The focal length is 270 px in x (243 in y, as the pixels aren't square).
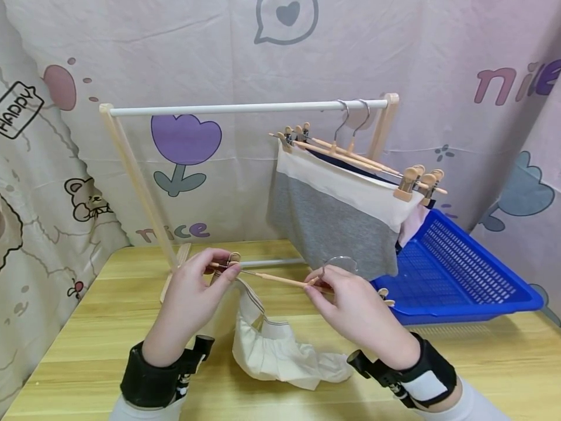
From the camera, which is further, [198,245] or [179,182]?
[198,245]

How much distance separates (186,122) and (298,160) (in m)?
0.24

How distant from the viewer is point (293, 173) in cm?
53.5

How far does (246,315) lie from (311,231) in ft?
0.77

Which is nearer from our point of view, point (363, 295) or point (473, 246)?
point (363, 295)

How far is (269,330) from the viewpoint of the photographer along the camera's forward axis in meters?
0.49

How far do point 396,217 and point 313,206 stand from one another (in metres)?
0.17

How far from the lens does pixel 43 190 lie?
20.70 inches

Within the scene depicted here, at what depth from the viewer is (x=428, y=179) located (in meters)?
0.36

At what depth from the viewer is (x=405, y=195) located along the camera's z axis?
1.260ft

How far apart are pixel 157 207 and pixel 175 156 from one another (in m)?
0.17

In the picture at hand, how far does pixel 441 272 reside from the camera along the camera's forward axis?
2.239ft

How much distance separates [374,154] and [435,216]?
39.9cm

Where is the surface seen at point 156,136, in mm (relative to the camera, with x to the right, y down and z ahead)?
(-258, -171, 536)

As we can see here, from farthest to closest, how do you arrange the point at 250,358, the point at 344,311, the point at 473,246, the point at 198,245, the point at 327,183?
the point at 198,245 > the point at 473,246 > the point at 327,183 > the point at 250,358 > the point at 344,311

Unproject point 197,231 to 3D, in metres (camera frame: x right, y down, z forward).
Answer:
(-0.239, 0.067, 0.744)

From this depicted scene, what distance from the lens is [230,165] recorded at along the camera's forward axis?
607mm

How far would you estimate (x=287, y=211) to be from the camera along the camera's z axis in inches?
23.70

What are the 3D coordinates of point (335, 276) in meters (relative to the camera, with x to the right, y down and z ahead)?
(0.071, 0.097, 0.361)

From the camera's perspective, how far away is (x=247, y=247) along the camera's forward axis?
75.7 centimetres

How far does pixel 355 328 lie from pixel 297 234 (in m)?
0.29

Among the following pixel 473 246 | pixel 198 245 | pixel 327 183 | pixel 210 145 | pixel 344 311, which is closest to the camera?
pixel 344 311

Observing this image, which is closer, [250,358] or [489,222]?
[250,358]
